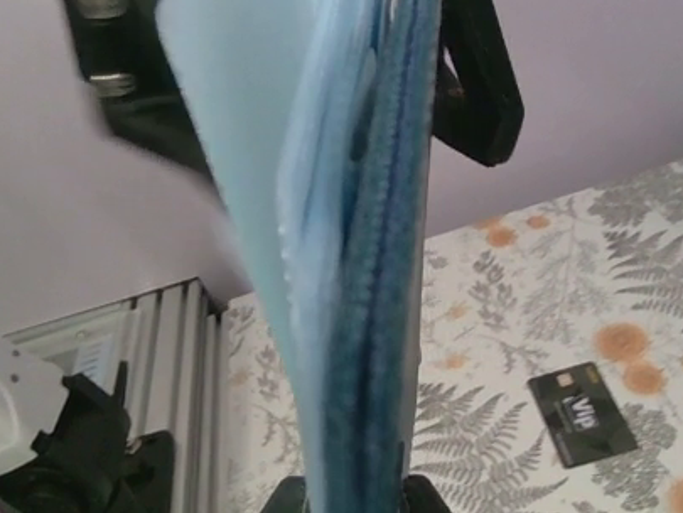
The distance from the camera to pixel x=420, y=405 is 57.3 centimetres.
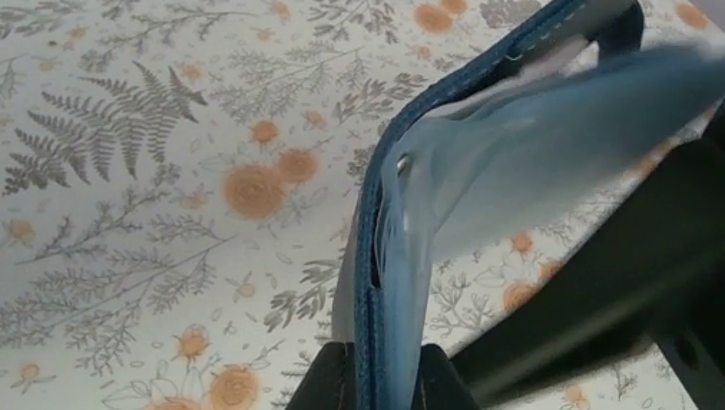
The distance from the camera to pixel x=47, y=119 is 44.5 centimetres.
